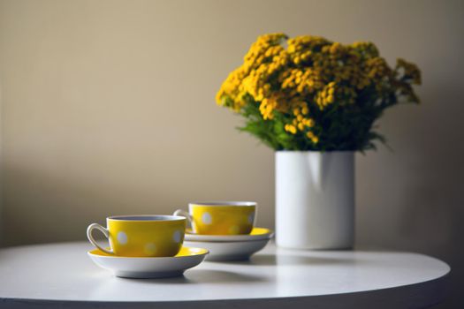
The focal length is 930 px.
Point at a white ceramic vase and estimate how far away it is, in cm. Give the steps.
Pixel: (315, 199)
Edges: (314, 151), (315, 248)
Span in the image = √((315 - 314)² + (248 - 151)²) = 97 px
Physical span ≈ 15.1 cm
Depth = focal length · physical span / span in the image = 930 · 15.1 / 97 = 144.8 cm
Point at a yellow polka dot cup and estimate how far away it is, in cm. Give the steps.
Pixel: (141, 235)
Edges: (87, 236), (184, 234)
Span in the image = √((184 - 87)² + (236 - 234)²) = 97 px
Physical span ≈ 11.7 cm
Depth = focal length · physical span / span in the image = 930 · 11.7 / 97 = 112.2 cm
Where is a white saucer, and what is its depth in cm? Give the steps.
Pixel: (149, 263)
Edges: (96, 264), (202, 260)
Span in the image = √((202 - 96)² + (264 - 260)²) = 106 px
Physical span ≈ 12.6 cm
Depth = focal length · physical span / span in the image = 930 · 12.6 / 106 = 110.5 cm
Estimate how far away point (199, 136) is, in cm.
169.6
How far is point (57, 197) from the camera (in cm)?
166.8
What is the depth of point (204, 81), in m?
1.69
